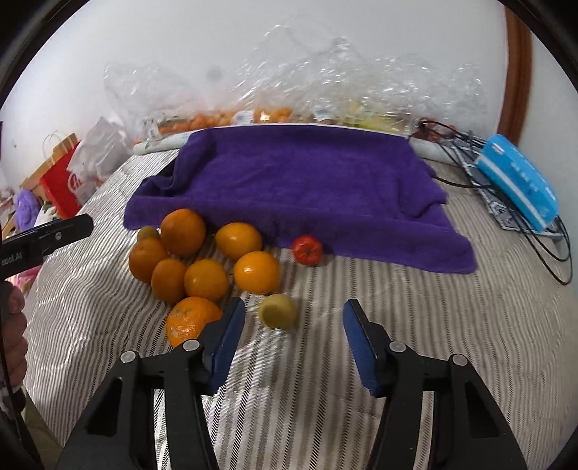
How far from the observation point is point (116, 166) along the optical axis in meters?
0.463

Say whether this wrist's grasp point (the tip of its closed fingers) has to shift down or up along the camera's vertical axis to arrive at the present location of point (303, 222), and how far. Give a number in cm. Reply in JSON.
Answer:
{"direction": "up", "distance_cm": 5.5}

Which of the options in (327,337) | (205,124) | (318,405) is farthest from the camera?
(205,124)

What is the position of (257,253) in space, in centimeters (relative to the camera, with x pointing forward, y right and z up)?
(15.9, -2.6, -0.6)

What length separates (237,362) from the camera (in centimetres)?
13.1

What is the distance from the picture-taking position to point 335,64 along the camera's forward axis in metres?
0.320

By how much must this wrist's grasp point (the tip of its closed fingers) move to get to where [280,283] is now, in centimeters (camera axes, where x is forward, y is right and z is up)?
(4.4, -1.1, 0.7)

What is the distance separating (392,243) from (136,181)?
418 millimetres

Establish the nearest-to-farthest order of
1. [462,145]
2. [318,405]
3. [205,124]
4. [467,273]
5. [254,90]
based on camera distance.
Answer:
1. [318,405]
2. [467,273]
3. [462,145]
4. [254,90]
5. [205,124]

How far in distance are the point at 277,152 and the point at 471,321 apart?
320 mm

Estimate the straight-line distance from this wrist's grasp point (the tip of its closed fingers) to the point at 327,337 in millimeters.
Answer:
36

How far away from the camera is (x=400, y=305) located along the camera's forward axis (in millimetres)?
152

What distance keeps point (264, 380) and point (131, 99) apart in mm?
496

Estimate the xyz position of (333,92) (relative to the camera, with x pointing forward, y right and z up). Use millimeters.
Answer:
(339, 75, 286)

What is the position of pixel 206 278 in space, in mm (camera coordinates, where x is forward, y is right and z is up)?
(151, -62, -23)

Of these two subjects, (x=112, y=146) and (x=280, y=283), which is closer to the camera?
(x=280, y=283)

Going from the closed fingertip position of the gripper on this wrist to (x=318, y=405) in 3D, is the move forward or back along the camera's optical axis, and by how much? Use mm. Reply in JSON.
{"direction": "back", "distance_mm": 19}

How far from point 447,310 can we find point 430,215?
8.5 cm

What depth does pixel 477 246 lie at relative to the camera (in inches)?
7.16

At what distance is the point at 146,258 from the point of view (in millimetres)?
162

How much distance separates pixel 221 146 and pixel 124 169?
0.263 meters

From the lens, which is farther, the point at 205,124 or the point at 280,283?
the point at 205,124

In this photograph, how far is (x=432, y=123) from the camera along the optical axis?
0.292m

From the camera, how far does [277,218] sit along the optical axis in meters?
0.179

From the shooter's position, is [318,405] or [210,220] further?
[210,220]

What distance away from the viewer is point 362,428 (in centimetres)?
9.7

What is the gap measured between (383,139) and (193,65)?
42.5 centimetres
